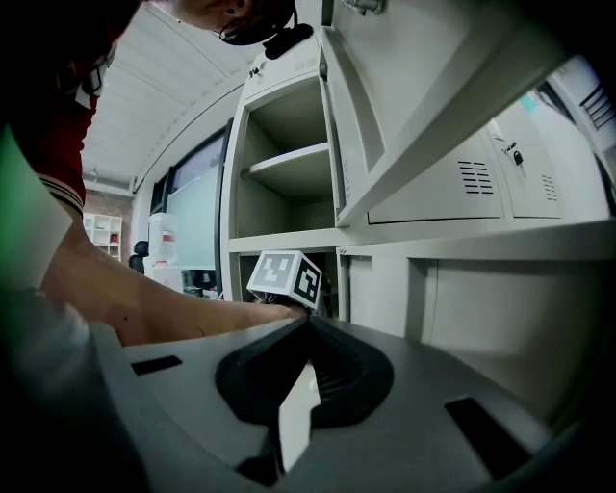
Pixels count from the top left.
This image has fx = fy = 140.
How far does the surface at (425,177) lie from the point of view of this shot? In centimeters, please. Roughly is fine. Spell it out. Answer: Eighteen centimetres
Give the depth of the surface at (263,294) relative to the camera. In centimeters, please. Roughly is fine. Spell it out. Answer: Eighteen centimetres
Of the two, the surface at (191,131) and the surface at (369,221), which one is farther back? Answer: The surface at (191,131)
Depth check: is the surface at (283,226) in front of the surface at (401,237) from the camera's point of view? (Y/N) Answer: N
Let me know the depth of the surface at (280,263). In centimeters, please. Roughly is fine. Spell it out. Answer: Nineteen centimetres
